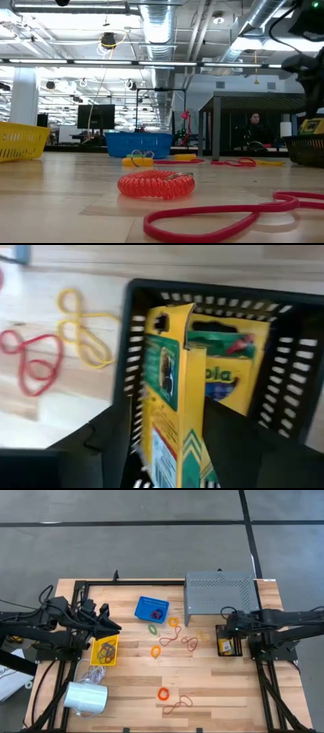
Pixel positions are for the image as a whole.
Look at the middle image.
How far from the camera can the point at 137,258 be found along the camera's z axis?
180 millimetres

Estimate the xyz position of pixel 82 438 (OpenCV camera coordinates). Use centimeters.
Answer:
(-2.4, 2.1, 6.3)

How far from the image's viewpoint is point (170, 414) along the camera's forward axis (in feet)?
0.36

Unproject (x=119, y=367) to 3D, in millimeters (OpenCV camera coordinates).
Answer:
(-28, 0, 140)

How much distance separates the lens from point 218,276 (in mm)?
169

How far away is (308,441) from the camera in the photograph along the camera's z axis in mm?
174

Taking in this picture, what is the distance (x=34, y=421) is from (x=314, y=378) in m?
0.25

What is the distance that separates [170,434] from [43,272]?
193 mm

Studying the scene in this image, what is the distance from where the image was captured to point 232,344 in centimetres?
15.7

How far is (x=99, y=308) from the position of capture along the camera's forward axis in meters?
0.19

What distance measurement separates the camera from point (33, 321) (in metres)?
0.21

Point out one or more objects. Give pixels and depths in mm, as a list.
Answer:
- crayon box (173, 400): 108 mm
- black basket (313, 332): 125 mm

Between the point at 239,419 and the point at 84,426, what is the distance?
0.05 m

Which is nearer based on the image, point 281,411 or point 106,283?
point 281,411

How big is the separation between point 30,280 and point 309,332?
0.23m

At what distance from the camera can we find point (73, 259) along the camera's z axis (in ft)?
0.63

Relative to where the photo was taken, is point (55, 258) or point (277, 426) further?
point (55, 258)

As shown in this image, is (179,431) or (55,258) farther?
(55,258)
